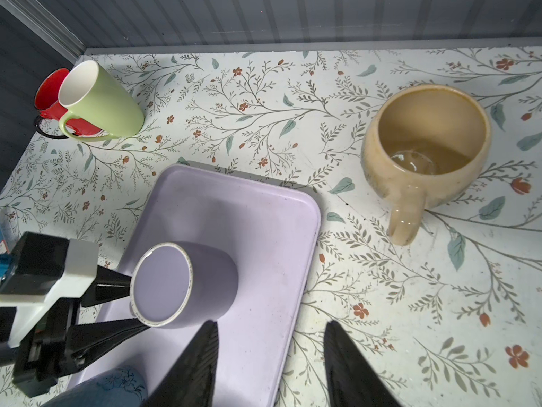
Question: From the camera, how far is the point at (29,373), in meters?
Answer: approximately 0.179 m

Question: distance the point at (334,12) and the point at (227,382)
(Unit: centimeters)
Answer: approximately 48.7 cm

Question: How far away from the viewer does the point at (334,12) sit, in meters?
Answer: approximately 0.347 m

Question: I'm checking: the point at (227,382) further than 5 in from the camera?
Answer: yes

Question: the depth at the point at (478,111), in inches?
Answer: approximately 7.3 in

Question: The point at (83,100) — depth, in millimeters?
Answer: approximately 348 mm

